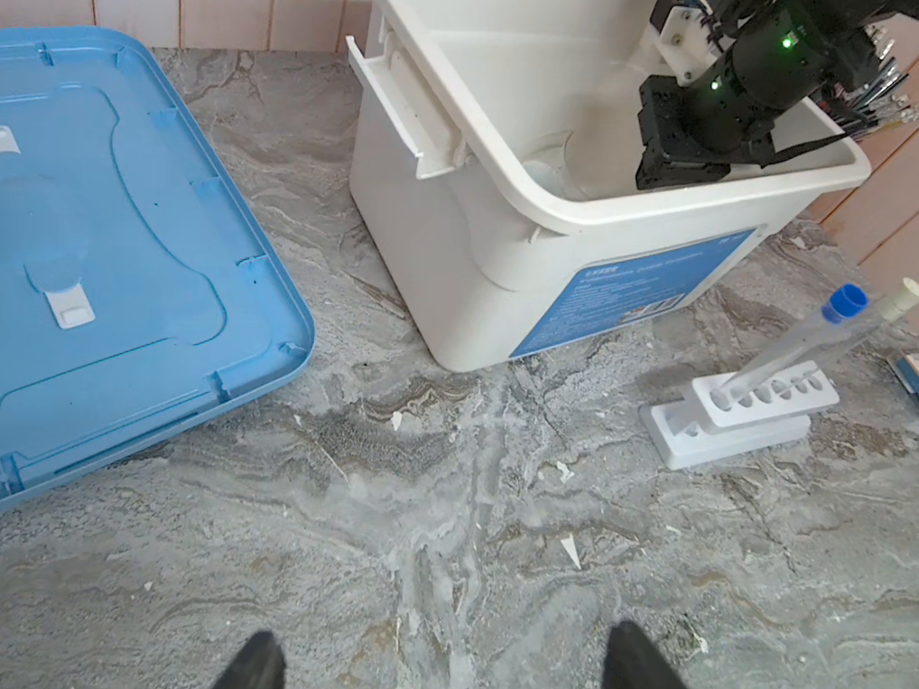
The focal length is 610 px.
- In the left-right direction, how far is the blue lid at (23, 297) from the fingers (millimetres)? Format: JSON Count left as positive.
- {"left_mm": 236}
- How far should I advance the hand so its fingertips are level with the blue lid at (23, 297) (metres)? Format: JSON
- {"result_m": 0.257}
